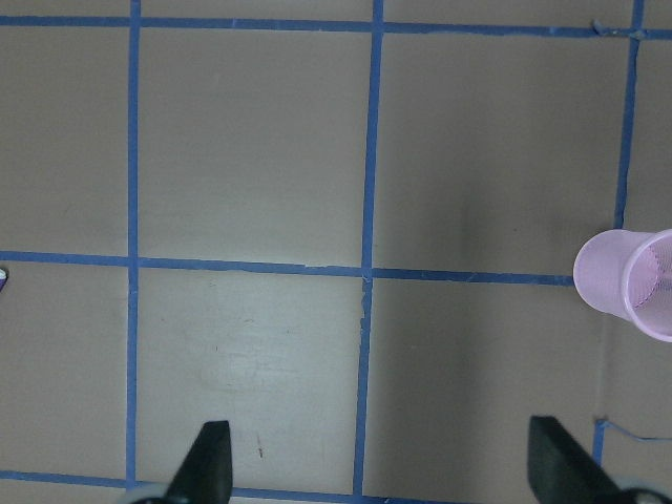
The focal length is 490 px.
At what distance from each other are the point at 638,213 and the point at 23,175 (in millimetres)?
615

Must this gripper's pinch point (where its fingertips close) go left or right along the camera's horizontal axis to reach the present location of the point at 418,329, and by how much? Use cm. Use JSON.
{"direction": "right", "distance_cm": 6.8}

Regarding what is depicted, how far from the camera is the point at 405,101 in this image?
0.47 meters

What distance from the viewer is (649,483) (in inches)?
19.29

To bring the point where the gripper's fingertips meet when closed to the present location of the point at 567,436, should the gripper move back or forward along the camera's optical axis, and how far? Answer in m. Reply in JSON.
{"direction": "back", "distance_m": 0.030}

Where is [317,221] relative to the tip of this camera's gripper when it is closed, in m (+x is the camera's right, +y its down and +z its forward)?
(-0.034, -0.090, 0.326)

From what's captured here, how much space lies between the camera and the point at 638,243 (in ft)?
1.25

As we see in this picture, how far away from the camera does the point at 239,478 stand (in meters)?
0.51

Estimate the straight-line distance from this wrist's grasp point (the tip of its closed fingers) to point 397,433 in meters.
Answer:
0.36

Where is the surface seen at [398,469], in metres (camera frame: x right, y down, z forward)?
(0.061, 0.222, 0.501)

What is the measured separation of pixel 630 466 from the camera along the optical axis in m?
0.49

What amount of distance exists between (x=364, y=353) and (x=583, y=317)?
219mm

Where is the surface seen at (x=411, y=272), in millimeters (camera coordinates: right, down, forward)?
(72, 18, 486)

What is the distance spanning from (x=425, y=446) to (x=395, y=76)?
372 millimetres

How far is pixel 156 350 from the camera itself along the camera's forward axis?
50.4 centimetres

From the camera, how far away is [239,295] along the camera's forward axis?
19.51 inches

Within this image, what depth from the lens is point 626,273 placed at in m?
0.38

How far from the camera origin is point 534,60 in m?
0.47

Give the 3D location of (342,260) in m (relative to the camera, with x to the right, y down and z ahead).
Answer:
(0.004, 0.007, 0.488)

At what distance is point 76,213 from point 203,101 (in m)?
0.17

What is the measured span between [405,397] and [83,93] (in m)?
0.45

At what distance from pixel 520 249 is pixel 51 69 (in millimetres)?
500

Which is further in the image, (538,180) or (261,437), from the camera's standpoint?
(261,437)
